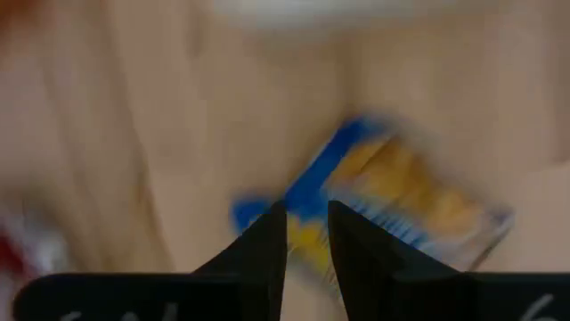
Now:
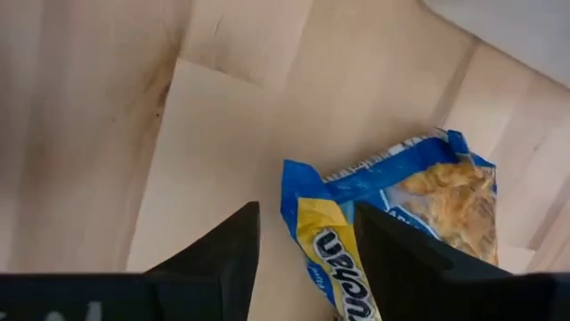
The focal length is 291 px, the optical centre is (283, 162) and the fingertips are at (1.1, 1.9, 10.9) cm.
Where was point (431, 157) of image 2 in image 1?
[346, 142]
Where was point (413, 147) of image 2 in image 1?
[331, 142]
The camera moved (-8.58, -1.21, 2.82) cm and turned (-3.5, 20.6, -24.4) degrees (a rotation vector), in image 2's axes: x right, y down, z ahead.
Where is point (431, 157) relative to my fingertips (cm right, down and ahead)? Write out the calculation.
In image 1: (346, 142)
Lens distortion: small
Corrected for the turn = (346, 142) rotated by (3.5, -20.6, 24.4) degrees = (250, 130)
Shift in x = 250 − 431 = -181 px
Pixels from centre = 250 − 283 = -33 px
Depth = (focal length × move right − pixels from centre × move ahead) ÷ shift = (291 × (-8.58) − (-33) × 2.82) ÷ (-181) = (-2496.78 − (-93.06)) ÷ (-181) = -2403.72 ÷ (-181) = 13.3 cm
Right of the camera = (x − centre x) × depth ÷ focal length = (431 − 283) × 13.3 ÷ 291 = 6.8 cm
Down from the camera = (y − centre y) × depth ÷ focal length = (157 − 162) × 13.3 ÷ 291 = -0.2 cm
Offset = (right, down, depth) − fingertips = (6.8, -0.2, 13.3) − (1.1, 1.9, 10.9) = (5.7, -2.1, 2.4) cm
Would the fingertips close on that exact spot? no
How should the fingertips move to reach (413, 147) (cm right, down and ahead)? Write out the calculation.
In image 1: (331, 142)
Lens distortion: small
Corrected for the turn = (331, 142) rotated by (3.5, -20.6, 24.4) degrees = (236, 124)
Shift in x = 236 − 413 = -177 px
Pixels from centre = 236 − 283 = -47 px
Depth = (focal length × move right − pixels from centre × move ahead) ÷ shift = (291 × (-8.58) − (-47) × 2.82) ÷ (-177) = (-2496.78 − (-132.54)) ÷ (-177) = -2364.24 ÷ (-177) = 13.4 cm
Right of the camera = (x − centre x) × depth ÷ focal length = (413 − 283) × 13.4 ÷ 291 = 6.0 cm
Down from the camera = (y − centre y) × depth ÷ focal length = (147 − 162) × 13.4 ÷ 291 = -0.7 cm
Offset = (right, down, depth) − fingertips = (6.0, -0.7, 13.4) − (1.1, 1.9, 10.9) = (4.9, -2.6, 2.5) cm
Would the fingertips close on that exact spot? no
